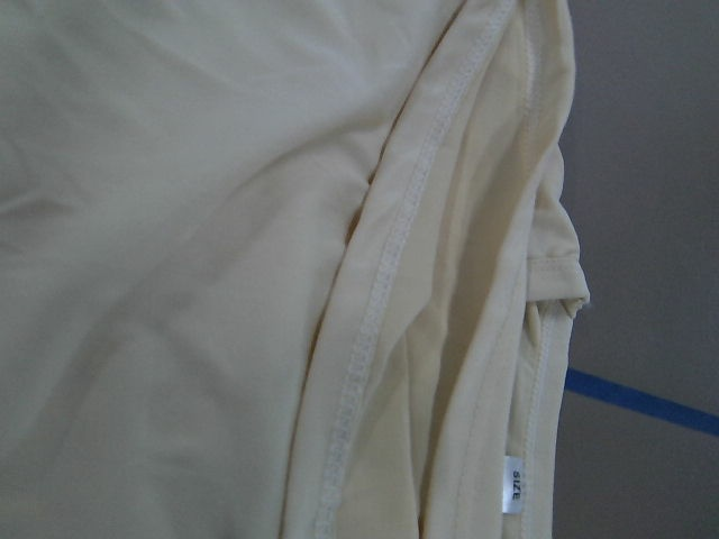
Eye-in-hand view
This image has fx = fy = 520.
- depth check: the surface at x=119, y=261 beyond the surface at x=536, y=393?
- nope
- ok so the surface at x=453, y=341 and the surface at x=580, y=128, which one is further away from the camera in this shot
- Between the surface at x=453, y=341 and the surface at x=580, y=128, the more distant from the lens is the surface at x=580, y=128.
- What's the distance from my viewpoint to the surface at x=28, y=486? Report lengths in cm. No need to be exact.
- In camera coordinates, the surface at x=28, y=486 has a depth of 12 cm.
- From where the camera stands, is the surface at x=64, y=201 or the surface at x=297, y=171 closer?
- From the camera's viewpoint, the closer of the surface at x=64, y=201 and the surface at x=297, y=171 is the surface at x=64, y=201.
